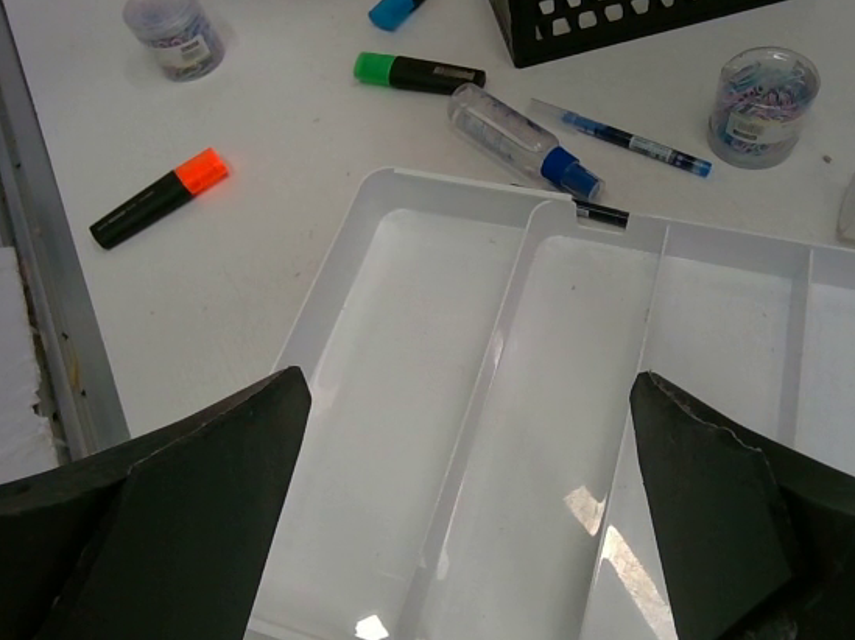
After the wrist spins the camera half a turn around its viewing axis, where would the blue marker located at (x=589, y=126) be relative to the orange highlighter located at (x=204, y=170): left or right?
left

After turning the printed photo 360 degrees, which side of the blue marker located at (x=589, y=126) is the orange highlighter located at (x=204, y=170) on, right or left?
left

